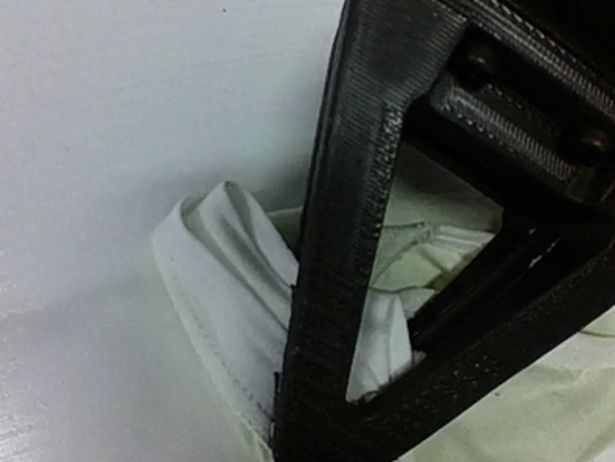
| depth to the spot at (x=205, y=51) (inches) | 5 |
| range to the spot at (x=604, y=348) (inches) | 5 |
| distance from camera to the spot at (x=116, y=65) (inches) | 4 |
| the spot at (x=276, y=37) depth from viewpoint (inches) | 5 |
